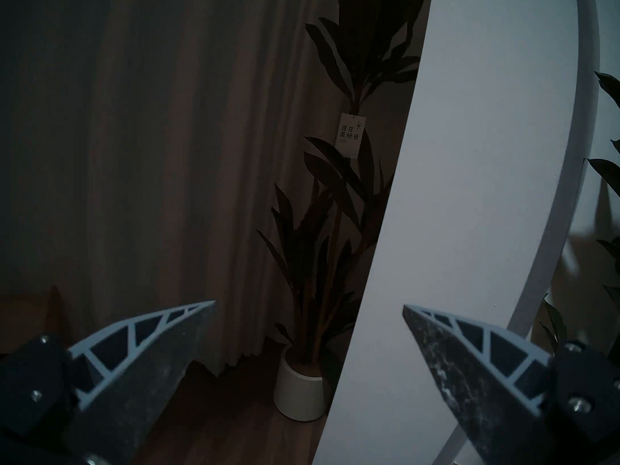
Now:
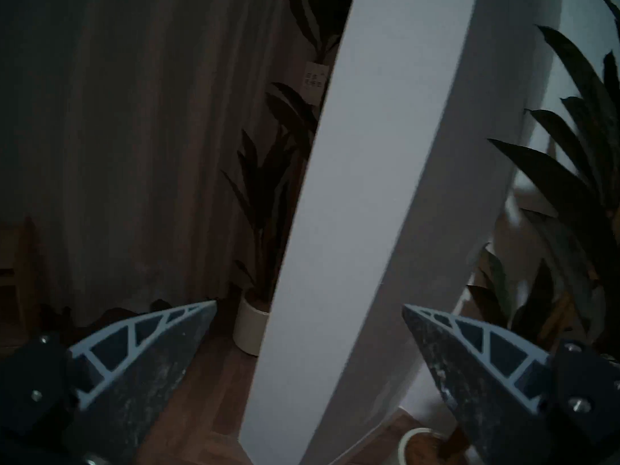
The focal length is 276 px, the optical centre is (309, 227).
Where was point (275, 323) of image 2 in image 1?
[339, 416]
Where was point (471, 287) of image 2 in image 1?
hidden
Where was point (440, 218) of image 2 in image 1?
[527, 304]
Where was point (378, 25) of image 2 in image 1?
[456, 97]
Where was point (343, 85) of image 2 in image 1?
[415, 165]
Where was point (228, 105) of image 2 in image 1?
[259, 160]
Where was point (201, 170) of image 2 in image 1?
[234, 229]
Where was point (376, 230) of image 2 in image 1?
hidden
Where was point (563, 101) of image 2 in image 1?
[615, 144]
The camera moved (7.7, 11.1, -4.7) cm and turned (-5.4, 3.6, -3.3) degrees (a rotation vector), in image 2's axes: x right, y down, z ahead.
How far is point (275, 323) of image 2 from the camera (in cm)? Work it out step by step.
In image 1: (339, 416)
Lens distortion: too large to triangulate
Depth by eye ~ 56.9 cm
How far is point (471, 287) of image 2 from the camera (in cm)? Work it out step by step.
In image 1: hidden, so can't triangulate
Depth by eye ~ 50.0 cm
